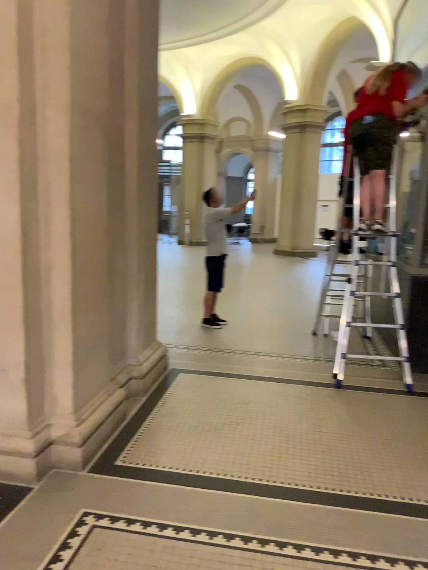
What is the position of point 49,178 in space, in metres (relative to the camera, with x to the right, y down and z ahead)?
(-0.89, -0.56, 2.53)

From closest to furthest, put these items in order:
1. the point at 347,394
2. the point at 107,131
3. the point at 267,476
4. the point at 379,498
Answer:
the point at 379,498
the point at 267,476
the point at 107,131
the point at 347,394

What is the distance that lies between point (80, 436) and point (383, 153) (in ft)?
11.1

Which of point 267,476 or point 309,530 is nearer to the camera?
point 309,530

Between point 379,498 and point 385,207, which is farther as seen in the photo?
point 385,207

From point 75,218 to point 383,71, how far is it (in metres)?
3.04

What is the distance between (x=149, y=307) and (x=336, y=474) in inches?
85.2

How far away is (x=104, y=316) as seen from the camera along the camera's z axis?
318 centimetres

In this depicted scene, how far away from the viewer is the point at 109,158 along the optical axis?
3.25m

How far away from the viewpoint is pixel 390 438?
3.15m

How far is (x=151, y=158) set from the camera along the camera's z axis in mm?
3830

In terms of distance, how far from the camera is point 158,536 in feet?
7.10

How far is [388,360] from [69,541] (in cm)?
303

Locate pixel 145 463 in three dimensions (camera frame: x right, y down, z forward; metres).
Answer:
(-0.41, 1.05, 2.76)

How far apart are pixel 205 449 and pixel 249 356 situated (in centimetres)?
190

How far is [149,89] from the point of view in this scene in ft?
12.1

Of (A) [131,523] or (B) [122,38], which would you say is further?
(B) [122,38]

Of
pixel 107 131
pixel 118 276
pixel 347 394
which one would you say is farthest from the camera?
pixel 347 394

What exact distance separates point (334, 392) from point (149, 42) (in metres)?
3.17

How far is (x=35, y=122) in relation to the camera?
2.45 meters

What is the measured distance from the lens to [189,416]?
341 cm

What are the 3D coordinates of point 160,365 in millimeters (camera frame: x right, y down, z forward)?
(-473, 712, 4117)

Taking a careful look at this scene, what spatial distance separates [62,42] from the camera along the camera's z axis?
246 cm
